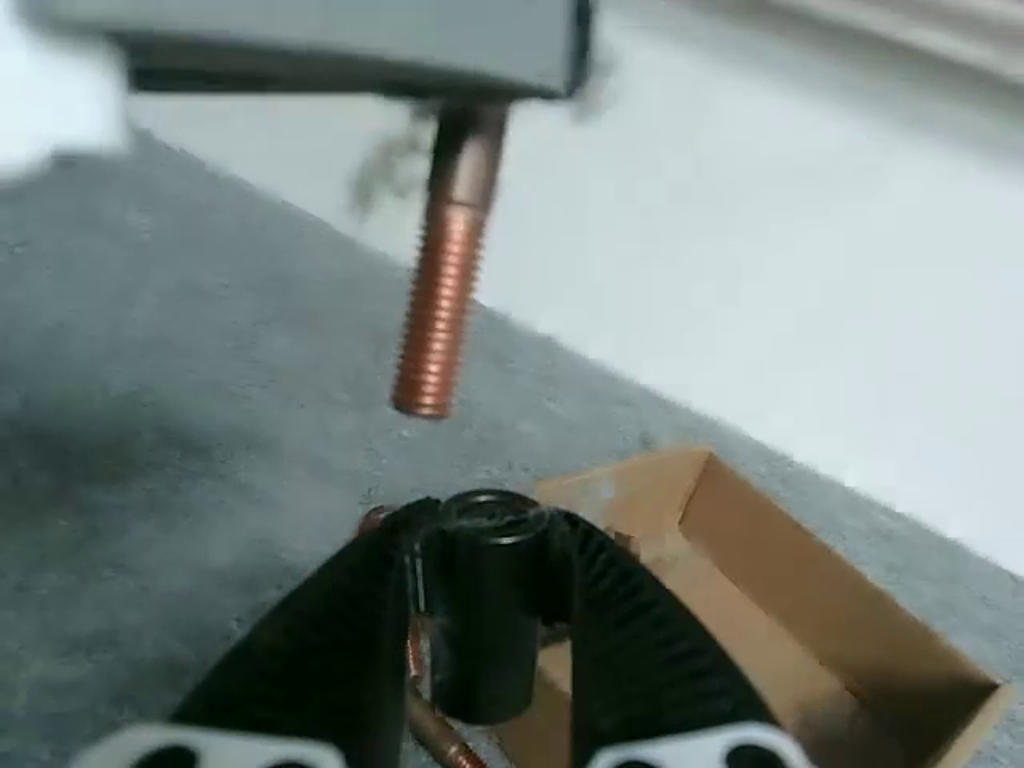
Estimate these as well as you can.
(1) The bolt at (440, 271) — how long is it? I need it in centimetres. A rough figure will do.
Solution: ~5 cm
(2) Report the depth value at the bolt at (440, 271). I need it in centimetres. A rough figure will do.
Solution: ~10 cm
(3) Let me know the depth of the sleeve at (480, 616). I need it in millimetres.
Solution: ~114 mm
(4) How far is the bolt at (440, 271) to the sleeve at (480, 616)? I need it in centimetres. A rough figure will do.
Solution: ~5 cm
